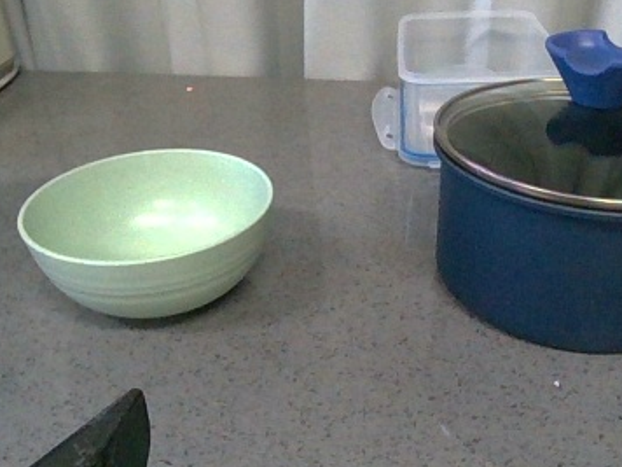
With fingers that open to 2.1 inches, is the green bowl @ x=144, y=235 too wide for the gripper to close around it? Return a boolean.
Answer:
true
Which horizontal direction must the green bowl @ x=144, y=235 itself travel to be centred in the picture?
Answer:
right
